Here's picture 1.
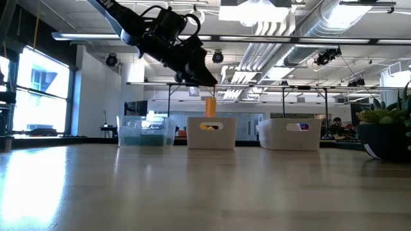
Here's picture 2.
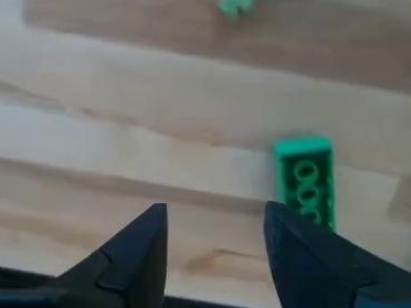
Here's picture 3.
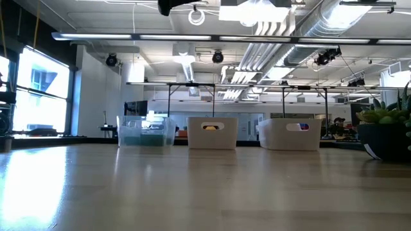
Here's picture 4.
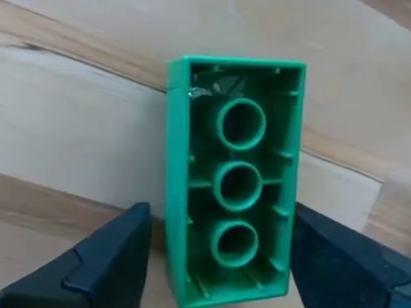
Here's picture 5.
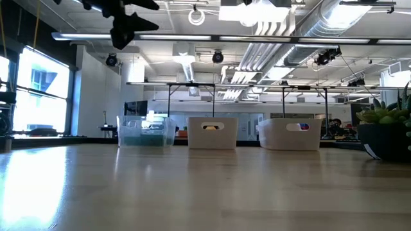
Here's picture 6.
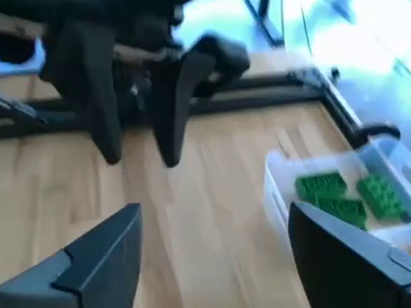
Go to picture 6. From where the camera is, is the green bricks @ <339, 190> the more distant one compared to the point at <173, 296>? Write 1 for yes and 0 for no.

1

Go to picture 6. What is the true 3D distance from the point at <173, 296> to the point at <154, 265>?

0.045m

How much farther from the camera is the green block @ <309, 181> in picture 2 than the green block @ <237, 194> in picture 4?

0.126m

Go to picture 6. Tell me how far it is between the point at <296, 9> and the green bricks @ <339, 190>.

2.691m

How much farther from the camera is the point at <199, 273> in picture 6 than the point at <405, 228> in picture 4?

0.301m

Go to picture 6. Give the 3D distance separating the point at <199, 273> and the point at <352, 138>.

0.338m

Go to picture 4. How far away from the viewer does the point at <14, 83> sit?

0.089m

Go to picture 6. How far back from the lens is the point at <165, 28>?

0.238m

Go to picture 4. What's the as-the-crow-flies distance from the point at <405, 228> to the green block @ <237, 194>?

0.082m

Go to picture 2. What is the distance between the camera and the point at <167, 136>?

0.236m

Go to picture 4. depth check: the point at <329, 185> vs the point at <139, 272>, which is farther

The point at <329, 185>

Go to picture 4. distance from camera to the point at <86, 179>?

0.099m

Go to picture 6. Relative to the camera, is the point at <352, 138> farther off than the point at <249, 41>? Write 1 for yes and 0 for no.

0

